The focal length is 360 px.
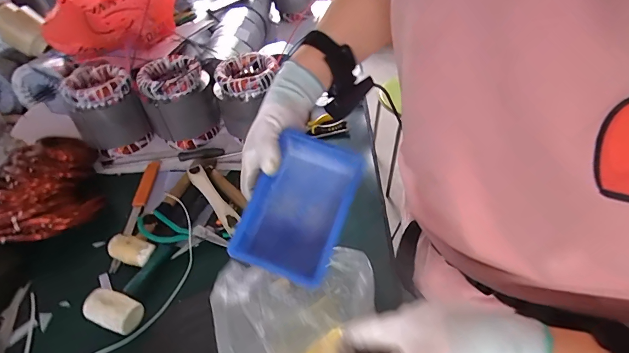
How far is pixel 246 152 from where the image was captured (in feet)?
1.356

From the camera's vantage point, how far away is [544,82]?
19.9 cm

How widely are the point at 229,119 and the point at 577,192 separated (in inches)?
26.80

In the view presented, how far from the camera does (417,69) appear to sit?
0.286 metres

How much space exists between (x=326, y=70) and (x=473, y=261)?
263 millimetres

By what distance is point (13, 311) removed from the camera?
0.605 m

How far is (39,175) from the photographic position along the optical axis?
2.396ft

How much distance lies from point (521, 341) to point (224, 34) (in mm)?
1054

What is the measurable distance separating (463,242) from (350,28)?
27.5 centimetres

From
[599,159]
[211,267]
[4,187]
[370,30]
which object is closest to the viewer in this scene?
[599,159]

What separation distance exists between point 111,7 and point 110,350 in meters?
0.708

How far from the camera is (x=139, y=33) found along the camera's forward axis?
3.121 feet

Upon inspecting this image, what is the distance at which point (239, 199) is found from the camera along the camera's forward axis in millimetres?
731

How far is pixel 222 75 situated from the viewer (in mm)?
795

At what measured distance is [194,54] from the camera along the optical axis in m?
0.989

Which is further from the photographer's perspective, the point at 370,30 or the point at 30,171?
the point at 30,171

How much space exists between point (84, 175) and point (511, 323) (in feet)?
2.832

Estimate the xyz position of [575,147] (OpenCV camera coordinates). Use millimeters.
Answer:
(141, -16, 195)

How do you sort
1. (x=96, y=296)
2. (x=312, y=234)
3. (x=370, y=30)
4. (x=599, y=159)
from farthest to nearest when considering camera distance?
(x=96, y=296)
(x=370, y=30)
(x=312, y=234)
(x=599, y=159)

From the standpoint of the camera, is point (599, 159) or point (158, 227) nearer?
point (599, 159)

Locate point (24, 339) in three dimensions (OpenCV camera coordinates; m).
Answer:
(-0.455, 0.257, 0.565)

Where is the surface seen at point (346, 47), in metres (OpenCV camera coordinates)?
(0.039, -0.155, 0.432)
